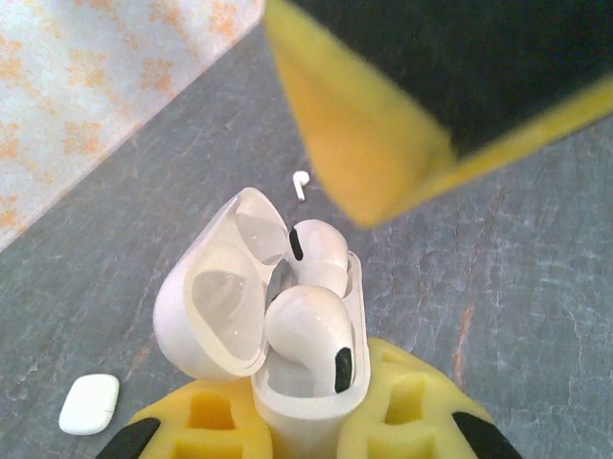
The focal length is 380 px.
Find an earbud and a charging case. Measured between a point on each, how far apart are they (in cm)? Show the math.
Earbud: at (307, 324), depth ≈ 6.3 cm
Charging case: at (212, 301), depth ≈ 6.2 cm
Difference across the image ≈ 1.6 cm
Depth difference = 6.3 - 6.2 = 0.1 cm
Straight-line distance = sqrt(difference across the image^2 + depth difference^2) = sqrt(1.6^2 + 0.1^2) = 1.6 cm
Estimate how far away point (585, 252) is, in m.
0.26
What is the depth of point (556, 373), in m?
0.23
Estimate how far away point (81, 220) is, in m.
0.48
